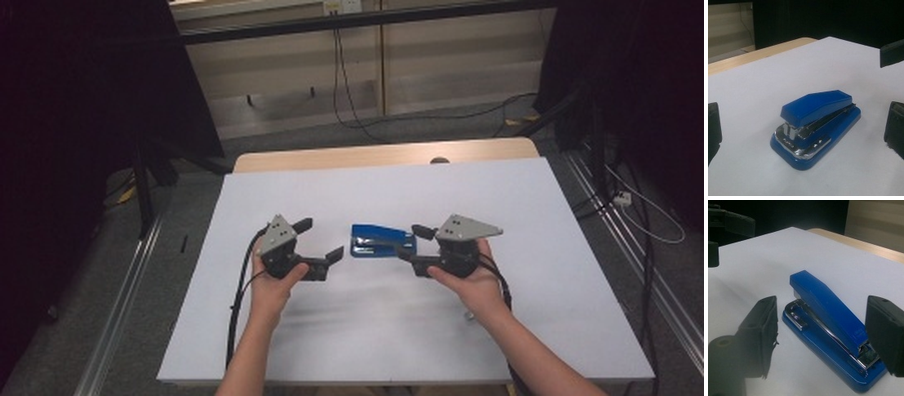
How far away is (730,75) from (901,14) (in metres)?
0.74

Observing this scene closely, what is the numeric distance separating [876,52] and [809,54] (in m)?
0.20

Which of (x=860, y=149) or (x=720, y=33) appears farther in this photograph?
(x=720, y=33)

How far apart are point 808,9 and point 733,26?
0.80 m

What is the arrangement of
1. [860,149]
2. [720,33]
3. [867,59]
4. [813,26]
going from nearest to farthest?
1. [860,149]
2. [867,59]
3. [813,26]
4. [720,33]

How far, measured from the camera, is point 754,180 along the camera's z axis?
0.531 feet

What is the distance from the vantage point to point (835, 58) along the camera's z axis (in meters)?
0.46

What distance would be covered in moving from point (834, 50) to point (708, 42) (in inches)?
48.92

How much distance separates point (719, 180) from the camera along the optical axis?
15.6cm

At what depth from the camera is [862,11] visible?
0.85 meters

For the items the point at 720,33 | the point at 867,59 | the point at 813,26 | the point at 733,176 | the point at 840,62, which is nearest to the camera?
the point at 733,176

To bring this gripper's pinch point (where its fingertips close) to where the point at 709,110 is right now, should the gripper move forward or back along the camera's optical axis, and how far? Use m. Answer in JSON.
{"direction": "back", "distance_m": 0.044}

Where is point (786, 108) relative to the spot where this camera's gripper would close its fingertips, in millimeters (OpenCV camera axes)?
(-15, 3, 54)

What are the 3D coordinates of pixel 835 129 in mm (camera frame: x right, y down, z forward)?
(35, 38, 219)

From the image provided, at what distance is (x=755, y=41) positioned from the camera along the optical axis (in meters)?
1.53

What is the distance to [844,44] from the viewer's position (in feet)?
1.84

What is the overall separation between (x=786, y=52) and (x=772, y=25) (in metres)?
0.96

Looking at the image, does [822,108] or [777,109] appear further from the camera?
[777,109]

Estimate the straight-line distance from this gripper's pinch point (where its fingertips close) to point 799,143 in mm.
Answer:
81

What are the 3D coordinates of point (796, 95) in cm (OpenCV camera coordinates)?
(-1.6, -0.5, 29.4)

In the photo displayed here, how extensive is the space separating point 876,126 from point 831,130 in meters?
0.07

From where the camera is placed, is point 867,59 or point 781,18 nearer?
point 867,59

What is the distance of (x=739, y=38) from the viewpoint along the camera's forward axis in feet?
5.19

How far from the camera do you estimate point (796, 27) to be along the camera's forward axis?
3.765ft

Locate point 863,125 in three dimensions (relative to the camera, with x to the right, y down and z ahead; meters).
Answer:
(0.077, 0.037, 0.251)

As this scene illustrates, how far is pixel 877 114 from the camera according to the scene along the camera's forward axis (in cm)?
27.5

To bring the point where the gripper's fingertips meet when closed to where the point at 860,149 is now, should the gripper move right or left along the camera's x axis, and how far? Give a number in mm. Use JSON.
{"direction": "right", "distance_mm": 66}
